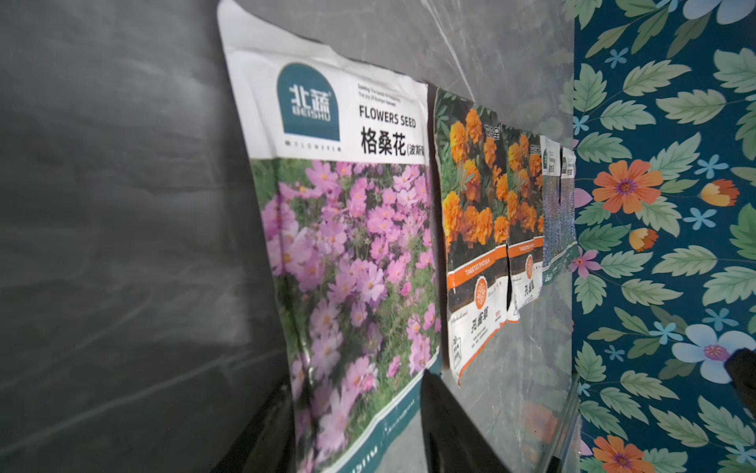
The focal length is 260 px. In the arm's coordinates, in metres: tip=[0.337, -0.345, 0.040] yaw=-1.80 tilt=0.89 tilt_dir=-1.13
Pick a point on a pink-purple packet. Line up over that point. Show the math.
Pink-purple packet: pixel (351, 245)
Where the gripper would land: (337, 372)
Gap right in the picture ≈ 0.005 m
Gap up in the picture ≈ 0.048 m
Picture right, in the arm's axes = (cos(yaw), sin(yaw)) = (cos(-1.80), sin(-1.80)) = (-0.227, -0.974)
Picture up, in the arm's axes = (-sin(yaw), cos(yaw)) = (0.974, -0.227)
Move = gap right × picture right + gap up × picture up = 0.005 × (-0.227, -0.974) + 0.048 × (0.974, -0.227) = (0.046, -0.016) m
Goal = tip + move = (0.337, -0.345) + (0.046, -0.016) = (0.383, -0.361) m
Distance to move = √(0.046² + (-0.016)²) = 0.049 m
Lined up to begin with (within 0.02 m)? 0.049 ≥ 0.02, so no
